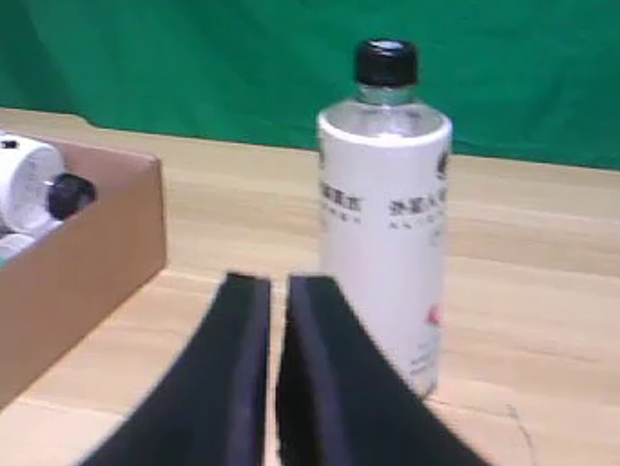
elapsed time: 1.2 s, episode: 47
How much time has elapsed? 1.2 s
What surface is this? A light wood-grain tabletop
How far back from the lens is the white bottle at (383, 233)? 433 millimeters.
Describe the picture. Dark gripper fingers point toward a white bottle with a black cap standing on a wooden table, with a brown open box holding other items on the left and a green backdrop behind.
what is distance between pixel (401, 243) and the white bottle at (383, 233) About 11 millimeters, straight-line.
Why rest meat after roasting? Resting helps the meat hold on to its juices when it is cut.
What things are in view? White bottles with black caps, a brown box, dark gripper fingers, a green backdrop
